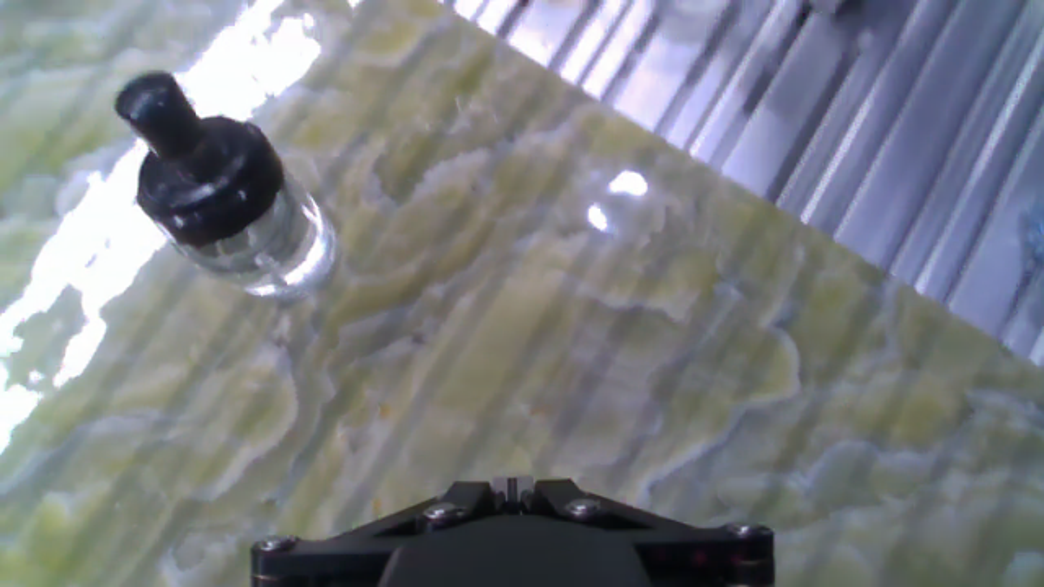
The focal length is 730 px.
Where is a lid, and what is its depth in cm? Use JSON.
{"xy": [212, 168], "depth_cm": 30.6}
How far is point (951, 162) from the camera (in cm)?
46.0
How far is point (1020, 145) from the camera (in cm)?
46.1
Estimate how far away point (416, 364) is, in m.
0.444
